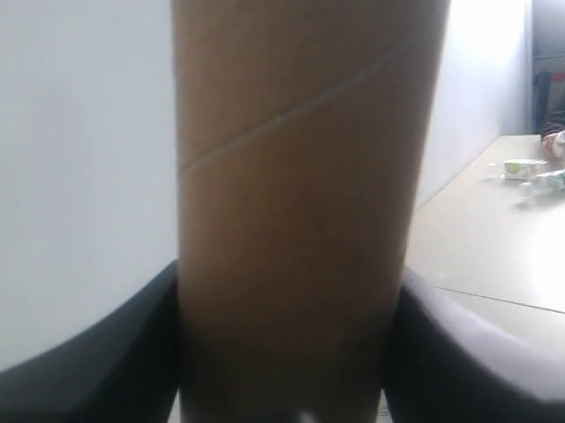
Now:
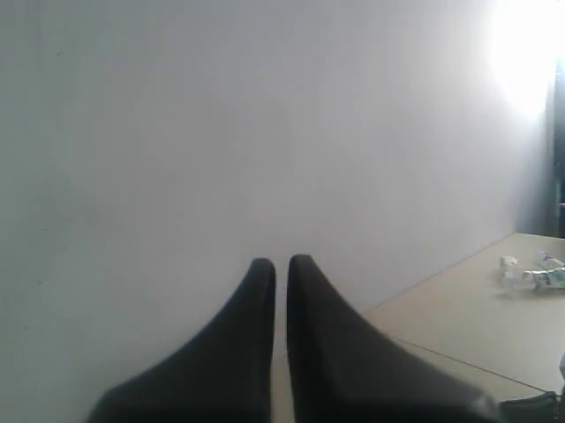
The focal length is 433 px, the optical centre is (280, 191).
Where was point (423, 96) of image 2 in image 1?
out of view
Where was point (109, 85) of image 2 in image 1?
out of view
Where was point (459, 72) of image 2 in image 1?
out of view
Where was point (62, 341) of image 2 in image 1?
out of view
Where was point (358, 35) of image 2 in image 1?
out of view
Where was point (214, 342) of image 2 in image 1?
on the gripper
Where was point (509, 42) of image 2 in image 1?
out of view
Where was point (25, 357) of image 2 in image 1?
out of view
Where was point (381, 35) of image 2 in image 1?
out of view
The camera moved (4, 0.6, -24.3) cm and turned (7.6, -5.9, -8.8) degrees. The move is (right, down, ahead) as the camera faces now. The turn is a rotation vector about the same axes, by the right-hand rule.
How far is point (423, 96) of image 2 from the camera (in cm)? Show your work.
Same point in image 1: out of view, so can't triangulate
Estimated depth ≈ 130.0 cm
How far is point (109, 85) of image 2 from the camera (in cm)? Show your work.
Same point in image 1: out of view, so can't triangulate
Estimated depth ≈ 70.7 cm
